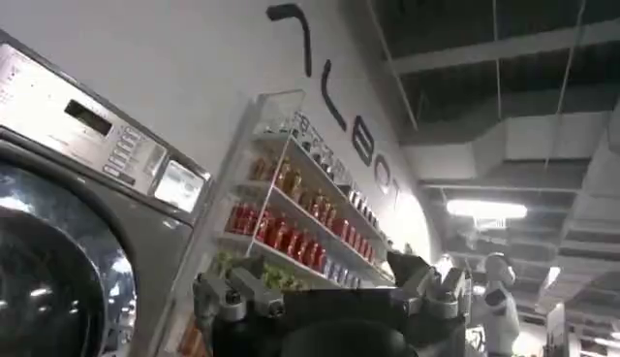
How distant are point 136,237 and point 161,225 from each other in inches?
2.42

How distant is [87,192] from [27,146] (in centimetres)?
12.1

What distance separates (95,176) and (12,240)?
6.38 inches

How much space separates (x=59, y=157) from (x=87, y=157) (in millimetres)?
46

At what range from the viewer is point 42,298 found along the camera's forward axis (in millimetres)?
589

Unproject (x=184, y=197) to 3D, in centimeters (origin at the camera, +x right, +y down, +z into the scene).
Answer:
(-31.6, 3.5, 77.9)

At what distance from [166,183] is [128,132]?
142 millimetres

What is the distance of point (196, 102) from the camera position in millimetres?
2010

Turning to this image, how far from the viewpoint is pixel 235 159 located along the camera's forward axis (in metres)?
2.304

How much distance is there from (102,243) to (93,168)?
0.504ft

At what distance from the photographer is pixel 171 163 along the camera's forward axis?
73.9cm

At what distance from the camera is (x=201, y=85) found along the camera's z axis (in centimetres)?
203.5

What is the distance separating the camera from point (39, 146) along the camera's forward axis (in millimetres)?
516

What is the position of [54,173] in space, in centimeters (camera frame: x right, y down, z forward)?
(-44.6, -1.7, 54.0)

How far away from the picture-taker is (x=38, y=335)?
1.932 ft

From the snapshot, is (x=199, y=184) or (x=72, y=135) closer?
(x=72, y=135)

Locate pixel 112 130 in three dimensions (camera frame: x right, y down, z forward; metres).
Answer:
(-0.394, -0.104, 0.618)

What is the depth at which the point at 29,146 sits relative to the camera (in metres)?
0.504

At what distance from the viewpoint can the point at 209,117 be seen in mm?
2103
